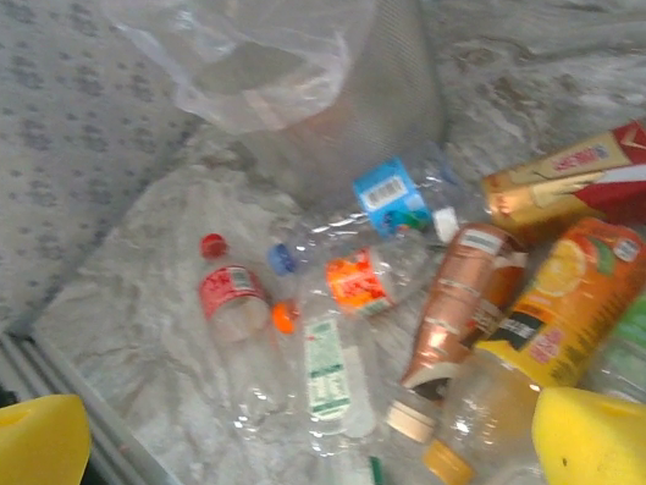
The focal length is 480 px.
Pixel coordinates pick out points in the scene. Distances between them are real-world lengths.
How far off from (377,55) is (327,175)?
0.396ft

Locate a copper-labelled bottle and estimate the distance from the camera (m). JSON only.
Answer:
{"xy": [457, 308], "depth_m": 0.347}

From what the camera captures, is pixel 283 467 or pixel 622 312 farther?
pixel 283 467

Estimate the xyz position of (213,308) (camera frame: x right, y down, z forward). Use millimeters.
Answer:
(-104, 62, 449)

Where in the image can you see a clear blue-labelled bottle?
(390, 191)

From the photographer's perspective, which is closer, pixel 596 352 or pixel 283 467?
pixel 596 352

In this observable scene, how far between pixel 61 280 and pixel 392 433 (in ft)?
2.041

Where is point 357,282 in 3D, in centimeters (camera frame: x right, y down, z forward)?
(2.8, 3.4, 40.2)

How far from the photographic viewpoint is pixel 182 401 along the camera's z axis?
1.568 ft

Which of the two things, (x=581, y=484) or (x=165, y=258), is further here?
(x=165, y=258)

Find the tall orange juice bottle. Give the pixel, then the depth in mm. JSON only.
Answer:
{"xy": [561, 308], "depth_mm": 310}

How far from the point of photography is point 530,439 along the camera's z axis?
29.5cm

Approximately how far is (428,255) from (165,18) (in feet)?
0.883

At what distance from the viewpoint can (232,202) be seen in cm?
63.6

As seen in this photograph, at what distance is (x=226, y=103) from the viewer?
0.393m

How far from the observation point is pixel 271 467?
1.301 feet

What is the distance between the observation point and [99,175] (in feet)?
2.494

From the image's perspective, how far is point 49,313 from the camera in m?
0.680

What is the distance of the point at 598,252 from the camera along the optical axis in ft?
1.040

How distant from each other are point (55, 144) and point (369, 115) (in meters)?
0.523
